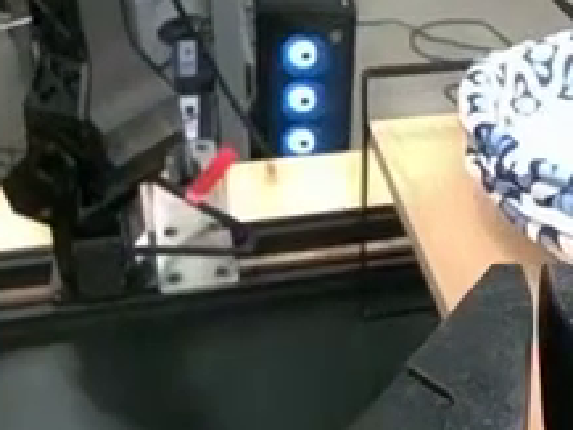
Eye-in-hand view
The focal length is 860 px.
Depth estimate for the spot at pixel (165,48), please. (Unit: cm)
About 245.8 cm
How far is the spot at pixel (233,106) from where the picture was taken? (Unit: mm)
About 1682 mm
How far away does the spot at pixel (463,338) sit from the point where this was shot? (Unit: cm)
About 8.2 cm
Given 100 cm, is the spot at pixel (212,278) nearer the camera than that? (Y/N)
Y
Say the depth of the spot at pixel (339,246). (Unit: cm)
About 64.6 cm
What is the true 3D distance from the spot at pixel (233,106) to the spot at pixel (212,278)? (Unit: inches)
About 43.6 in
